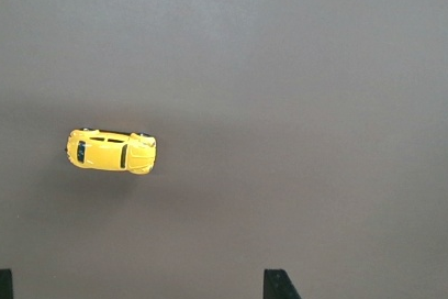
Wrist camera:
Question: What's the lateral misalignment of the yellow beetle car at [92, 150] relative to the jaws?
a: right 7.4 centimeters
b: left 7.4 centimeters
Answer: b

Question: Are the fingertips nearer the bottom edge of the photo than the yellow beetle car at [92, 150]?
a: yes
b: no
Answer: a

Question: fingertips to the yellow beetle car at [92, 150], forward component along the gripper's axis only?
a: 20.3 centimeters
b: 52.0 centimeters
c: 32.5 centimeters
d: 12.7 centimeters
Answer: c

